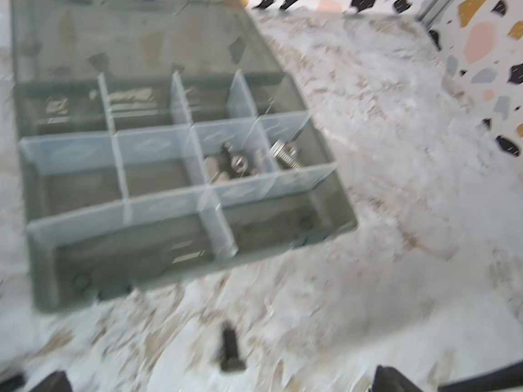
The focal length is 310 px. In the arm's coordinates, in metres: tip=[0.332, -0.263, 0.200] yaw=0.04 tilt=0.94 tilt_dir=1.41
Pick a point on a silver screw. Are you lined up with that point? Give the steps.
Silver screw: at (284, 155)
Where the gripper would land if lowered vertically: (165, 375)
Offset right in the picture ≈ 0.118 m
Offset up in the picture ≈ 0.211 m
Picture right, in the arm's axes = (cos(yaw), sin(yaw)) = (cos(0.04), sin(0.04)) = (0.999, 0.040)
Picture up, in the arm's axes = (-sin(yaw), cos(yaw)) = (-0.040, 0.999)
Move = offset right × picture right + offset up × picture up = 0.118 × (0.999, 0.040) + 0.211 × (-0.040, 0.999) = (0.109, 0.216) m
New position = tip + move = (0.332, -0.263) + (0.109, 0.216) = (0.441, -0.047) m
Length of the move = √(0.109² + 0.216²) = 0.242 m
Lined up (within 0.02 m)? 0.242 ≥ 0.02, so no
